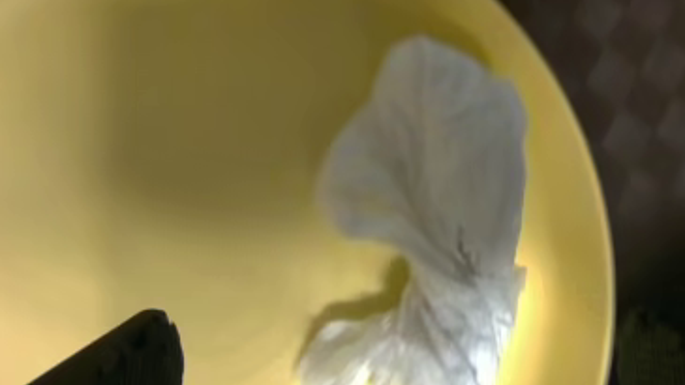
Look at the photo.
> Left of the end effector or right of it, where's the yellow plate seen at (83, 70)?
Left!
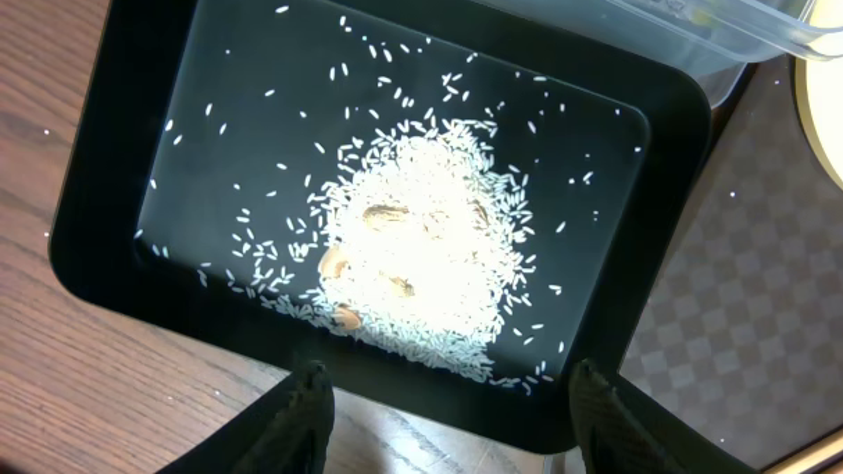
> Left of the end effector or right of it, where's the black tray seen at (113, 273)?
Left!
